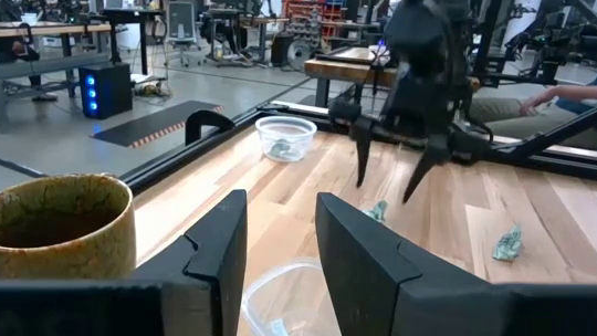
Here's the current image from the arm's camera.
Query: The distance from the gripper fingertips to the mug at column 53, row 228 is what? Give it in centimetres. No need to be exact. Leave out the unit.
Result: 24
